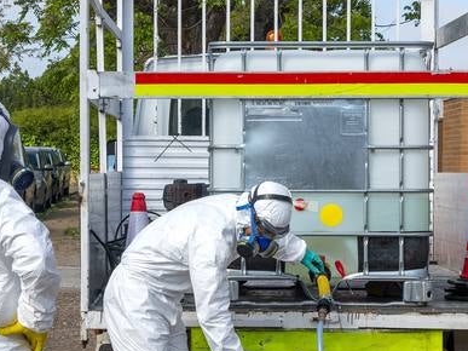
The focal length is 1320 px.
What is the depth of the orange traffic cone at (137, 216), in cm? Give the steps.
Edges: (133, 193), (126, 247)
Real span: about 29.5 cm
Span in pixels = sqrt((133 - 126)^2 + (247 - 193)^2) = 54 px
Distance = focal length * real span / span in pixels = 1320 * 29.5 / 54 = 721.1 cm
